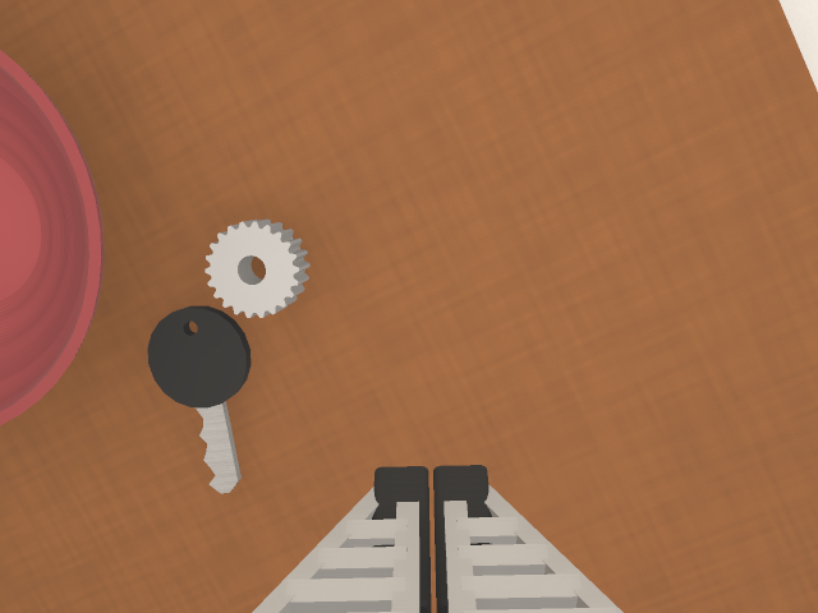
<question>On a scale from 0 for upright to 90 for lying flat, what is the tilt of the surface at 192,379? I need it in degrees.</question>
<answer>90°.</answer>
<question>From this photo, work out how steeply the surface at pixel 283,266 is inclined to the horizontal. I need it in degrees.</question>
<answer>0°.</answer>
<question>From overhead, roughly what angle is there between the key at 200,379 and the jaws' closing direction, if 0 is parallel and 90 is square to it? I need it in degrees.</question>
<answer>66°.</answer>
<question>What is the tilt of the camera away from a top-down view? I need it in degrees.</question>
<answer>13°.</answer>
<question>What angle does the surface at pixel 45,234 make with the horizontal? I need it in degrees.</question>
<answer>26°.</answer>
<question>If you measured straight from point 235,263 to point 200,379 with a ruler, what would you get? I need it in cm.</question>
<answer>3.6 centimeters.</answer>
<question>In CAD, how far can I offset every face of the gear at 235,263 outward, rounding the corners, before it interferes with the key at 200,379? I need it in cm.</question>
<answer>0.5 centimeters.</answer>
